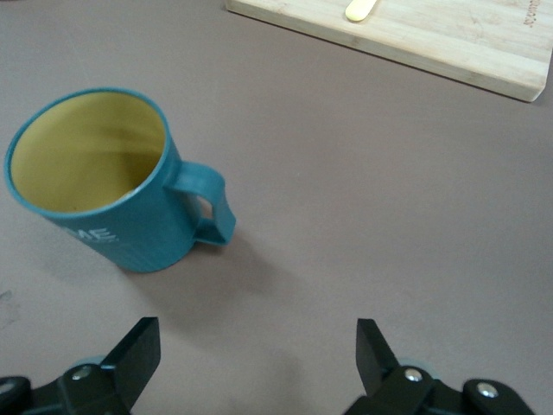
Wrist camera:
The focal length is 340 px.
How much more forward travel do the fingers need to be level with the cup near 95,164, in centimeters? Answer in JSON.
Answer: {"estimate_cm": 6.3}
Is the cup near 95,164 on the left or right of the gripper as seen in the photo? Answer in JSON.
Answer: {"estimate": "left"}
